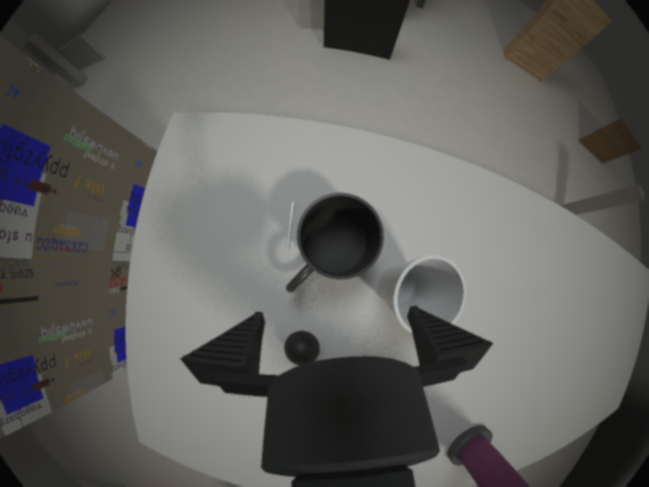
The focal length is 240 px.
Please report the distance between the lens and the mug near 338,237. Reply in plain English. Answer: The camera is separated from the mug near 338,237 by 29.0 centimetres.
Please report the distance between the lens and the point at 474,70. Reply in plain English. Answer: The camera is separated from the point at 474,70 by 122.6 centimetres.
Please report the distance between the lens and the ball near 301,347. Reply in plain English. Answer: The camera is separated from the ball near 301,347 by 24.4 centimetres.
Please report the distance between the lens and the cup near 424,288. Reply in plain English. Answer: The camera is separated from the cup near 424,288 by 26.5 centimetres.
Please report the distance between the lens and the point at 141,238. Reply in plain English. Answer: The camera is separated from the point at 141,238 by 28.9 centimetres.
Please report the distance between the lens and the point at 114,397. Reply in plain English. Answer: The camera is separated from the point at 114,397 by 102.2 centimetres.
